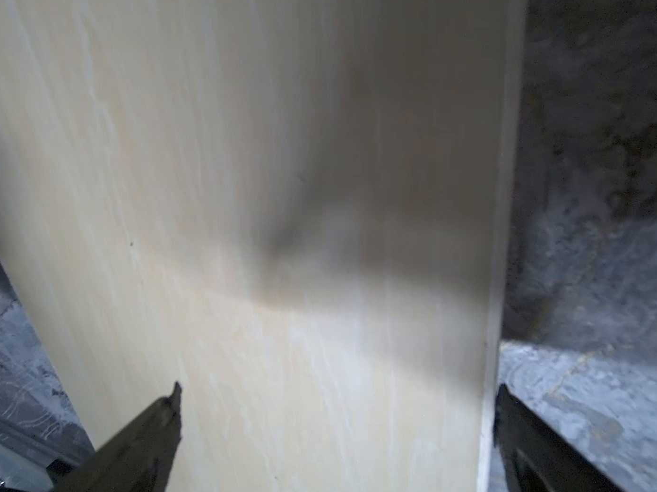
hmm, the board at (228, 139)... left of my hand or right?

Left

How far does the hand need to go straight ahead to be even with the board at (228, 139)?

Approx. 3.8 centimeters

